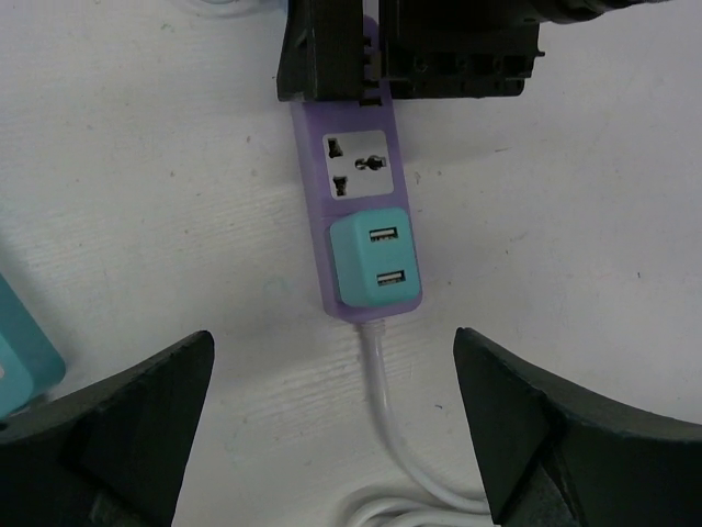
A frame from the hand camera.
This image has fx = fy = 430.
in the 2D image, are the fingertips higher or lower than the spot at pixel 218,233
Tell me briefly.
In the 2D image, the fingertips appear lower than the spot at pixel 218,233.
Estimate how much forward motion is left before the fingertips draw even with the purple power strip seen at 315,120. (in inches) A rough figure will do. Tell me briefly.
About 5 inches along the axis.
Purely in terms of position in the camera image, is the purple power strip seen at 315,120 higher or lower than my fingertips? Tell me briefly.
The purple power strip seen at 315,120 is higher in the camera image.
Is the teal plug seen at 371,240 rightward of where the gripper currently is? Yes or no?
Yes
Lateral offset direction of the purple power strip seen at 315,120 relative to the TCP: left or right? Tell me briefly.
Left!
